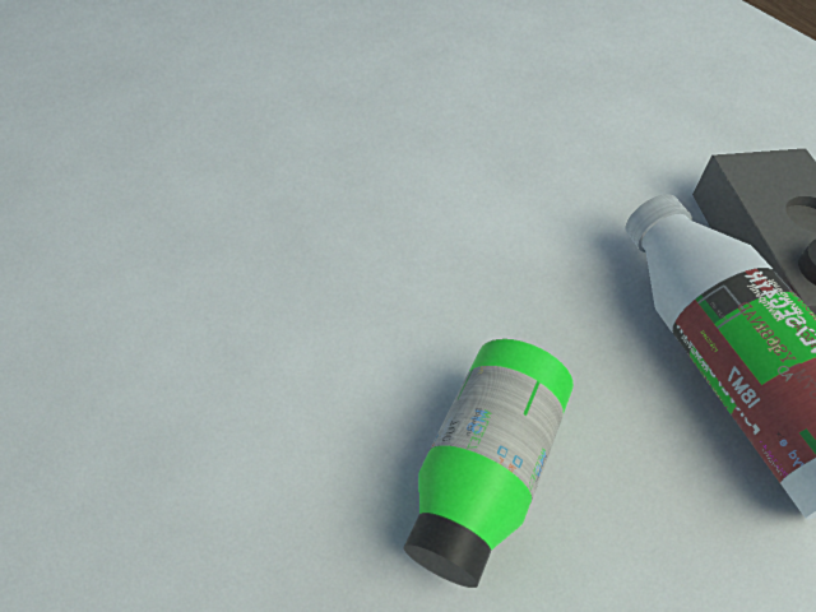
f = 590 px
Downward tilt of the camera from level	53°
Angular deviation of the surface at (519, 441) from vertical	62°
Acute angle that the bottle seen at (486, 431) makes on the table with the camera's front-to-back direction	27°
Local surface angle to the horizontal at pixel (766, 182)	0°
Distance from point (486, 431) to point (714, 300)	12.2 cm
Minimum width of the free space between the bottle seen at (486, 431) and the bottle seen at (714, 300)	6.1 cm
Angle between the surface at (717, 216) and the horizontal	90°
